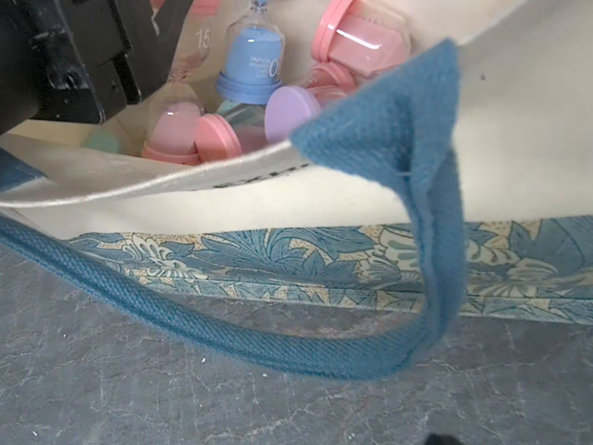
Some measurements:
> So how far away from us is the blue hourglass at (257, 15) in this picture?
27.4 cm
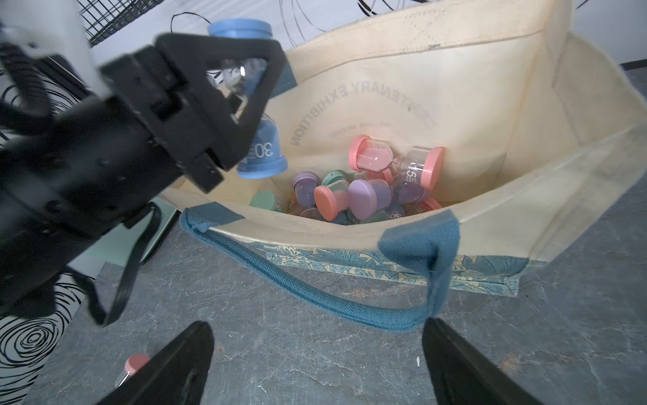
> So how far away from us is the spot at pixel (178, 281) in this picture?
46.4 cm
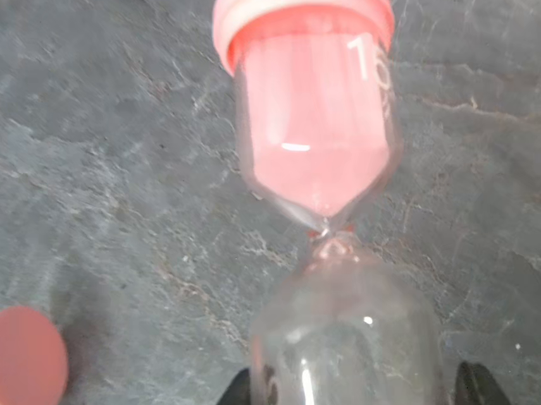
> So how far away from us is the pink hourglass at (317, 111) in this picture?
9.0 cm
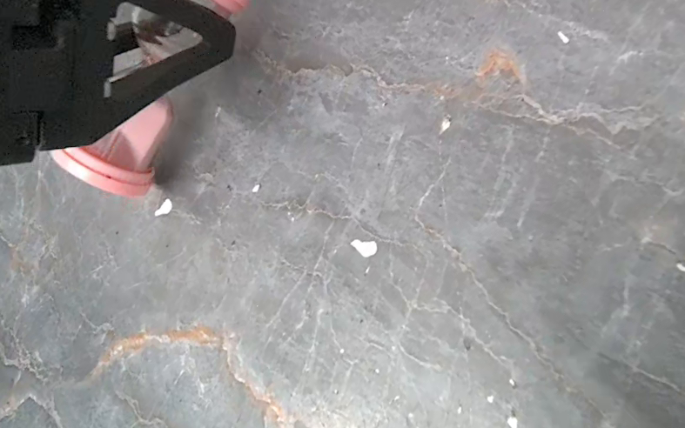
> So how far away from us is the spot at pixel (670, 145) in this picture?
17.1 cm
